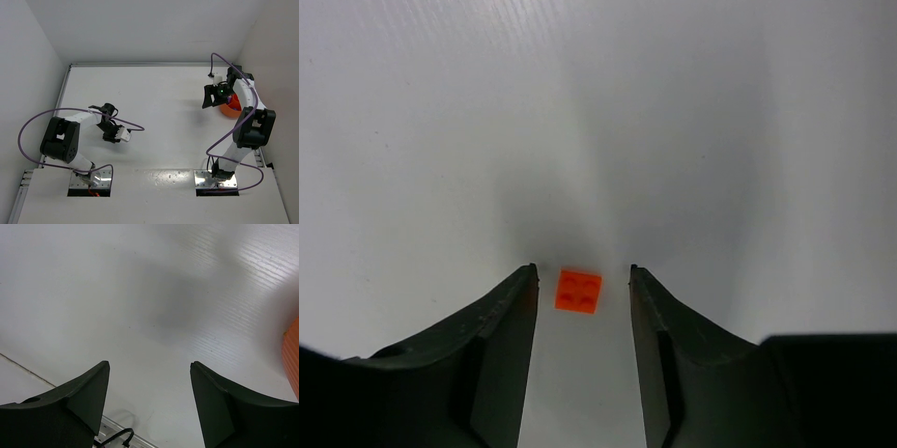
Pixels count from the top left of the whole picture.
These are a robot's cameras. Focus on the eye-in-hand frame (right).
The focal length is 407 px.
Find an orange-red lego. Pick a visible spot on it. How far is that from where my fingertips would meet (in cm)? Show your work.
Where the fingertips would meet: at (582, 278), depth: about 14.9 cm
Orange-red lego: at (578, 290), depth: about 15.7 cm
Ahead = object depth - fingertip depth = 15.7 - 14.9 = 0.8 cm
Right of the fingertips: about -0.2 cm
Down from the fingertips: about 0.6 cm
Distance = sqrt(ahead^2 + right^2 + down^2) = sqrt(0.8^2 + (-0.2)^2 + 0.6^2) = 1.0 cm
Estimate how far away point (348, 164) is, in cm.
13.5
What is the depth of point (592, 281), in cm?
15.5
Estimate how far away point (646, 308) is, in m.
0.10
